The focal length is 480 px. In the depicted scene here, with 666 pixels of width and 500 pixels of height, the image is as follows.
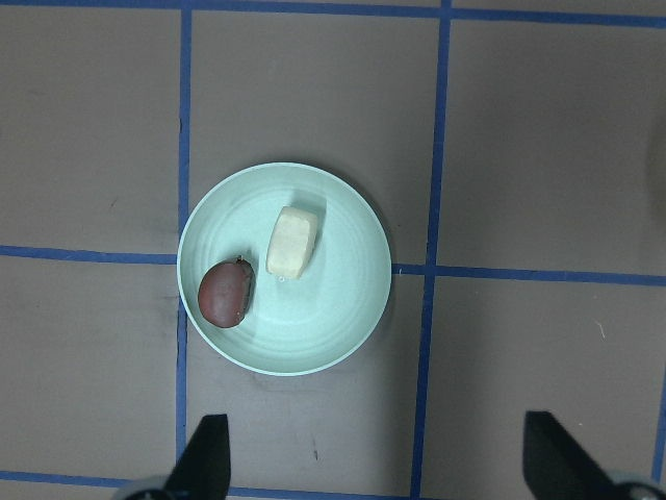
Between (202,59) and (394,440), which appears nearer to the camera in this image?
(202,59)

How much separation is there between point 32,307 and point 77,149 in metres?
0.166

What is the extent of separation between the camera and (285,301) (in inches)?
18.65

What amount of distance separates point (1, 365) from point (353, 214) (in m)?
0.392

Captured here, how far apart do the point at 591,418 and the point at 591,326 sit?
94 millimetres

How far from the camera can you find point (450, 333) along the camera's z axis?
1.563 feet

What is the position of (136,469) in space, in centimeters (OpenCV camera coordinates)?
(-20.9, 22.9, 50.0)

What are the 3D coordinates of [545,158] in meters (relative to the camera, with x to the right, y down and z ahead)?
(0.198, -0.086, 0.456)

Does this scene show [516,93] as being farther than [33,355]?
No

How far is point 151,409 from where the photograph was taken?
0.493m

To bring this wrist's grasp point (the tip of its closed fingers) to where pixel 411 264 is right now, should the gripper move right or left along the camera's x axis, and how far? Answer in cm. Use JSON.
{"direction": "right", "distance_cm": 6.0}

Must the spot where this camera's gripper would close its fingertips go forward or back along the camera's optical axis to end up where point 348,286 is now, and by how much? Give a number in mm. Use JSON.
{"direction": "forward", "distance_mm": 310}

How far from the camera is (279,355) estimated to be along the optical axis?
0.473 m

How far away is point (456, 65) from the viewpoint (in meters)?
0.450

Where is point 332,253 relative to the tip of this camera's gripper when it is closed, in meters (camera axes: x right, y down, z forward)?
(-0.017, -0.054, 0.307)

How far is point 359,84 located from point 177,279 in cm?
25.9

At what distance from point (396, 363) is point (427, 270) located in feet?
0.321

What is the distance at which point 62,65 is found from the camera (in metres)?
0.459

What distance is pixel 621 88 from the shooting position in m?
0.448

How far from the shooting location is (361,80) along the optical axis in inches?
17.84

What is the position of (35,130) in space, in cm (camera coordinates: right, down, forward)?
(-29.3, -11.5, 46.6)

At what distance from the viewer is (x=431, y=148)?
18.03 inches

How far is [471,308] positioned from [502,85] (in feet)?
0.701

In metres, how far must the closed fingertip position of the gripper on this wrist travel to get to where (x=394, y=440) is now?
0.359
